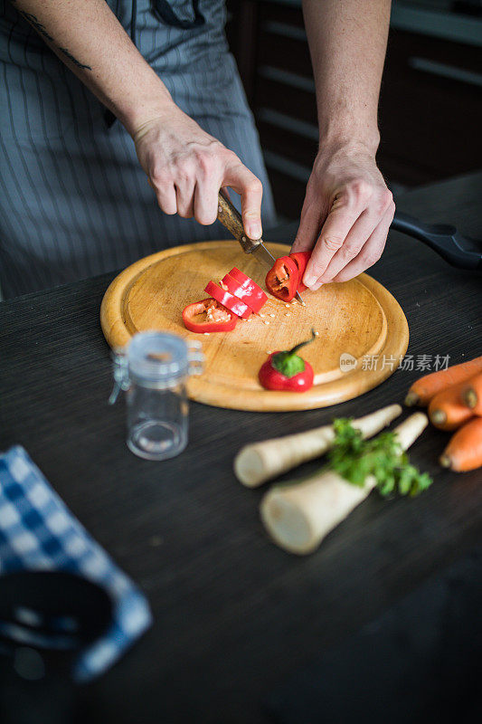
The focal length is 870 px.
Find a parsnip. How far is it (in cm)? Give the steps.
Position in the image: (320, 501)
Edge pixels: (271, 536), (427, 422)
Span in the image = sqrt((427 - 271)^2 + (536 - 422)^2) = 193 px
Real span: about 16.3 cm
Distance from the camera = focal length * real span / span in the image = 870 * 16.3 / 193 = 73.5 cm
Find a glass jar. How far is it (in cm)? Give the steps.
Position in the image: (156, 391)
Edge pixels: (154, 459), (158, 332)
Span in the image = sqrt((158 - 154)^2 + (459 - 332)^2) = 127 px
Real span: about 12.2 cm
Distance from the camera = focal length * real span / span in the image = 870 * 12.2 / 127 = 83.6 cm
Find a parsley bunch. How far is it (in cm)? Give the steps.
Position in the image: (374, 461)
Edge pixels: (335, 440), (426, 488)
Span in the image = sqrt((426 - 335)^2 + (488 - 440)^2) = 103 px
Real span: about 9.2 cm
Distance from the camera = focal length * real span / span in the image = 870 * 9.2 / 103 = 77.7 cm
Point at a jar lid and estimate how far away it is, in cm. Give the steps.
Position in the image: (157, 357)
Edge pixels: (127, 353), (188, 359)
Span in the image = sqrt((188 - 127)^2 + (359 - 353)^2) = 61 px
Real span: about 5.5 cm
Distance from the camera = focal length * real span / span in the image = 870 * 5.5 / 61 = 78.4 cm
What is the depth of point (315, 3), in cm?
122.4
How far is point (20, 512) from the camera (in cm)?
74.7
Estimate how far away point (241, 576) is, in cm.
71.9
